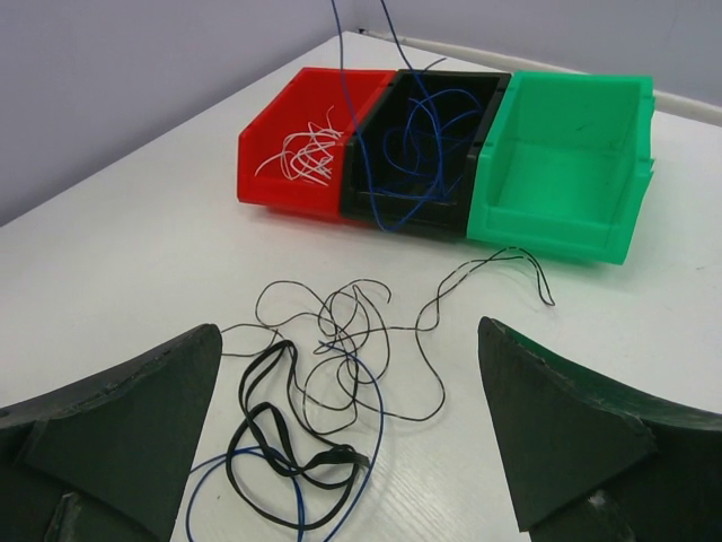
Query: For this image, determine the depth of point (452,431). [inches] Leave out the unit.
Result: 11.6
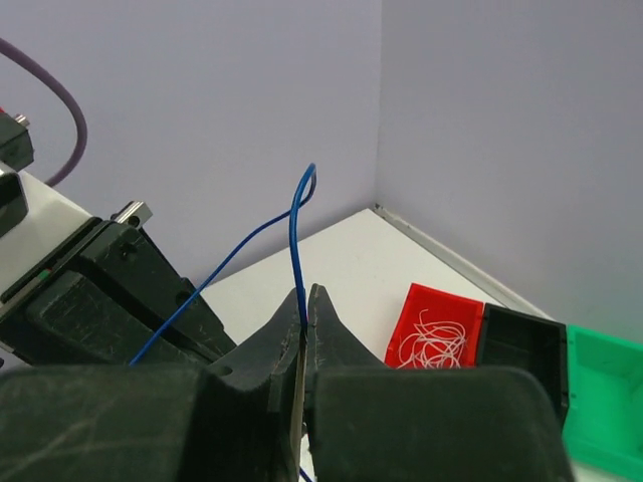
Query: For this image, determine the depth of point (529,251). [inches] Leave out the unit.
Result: 27.1
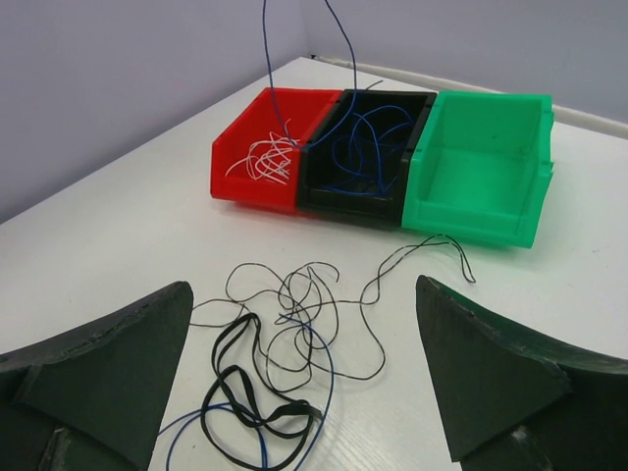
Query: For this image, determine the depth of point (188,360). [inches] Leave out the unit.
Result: 13.9
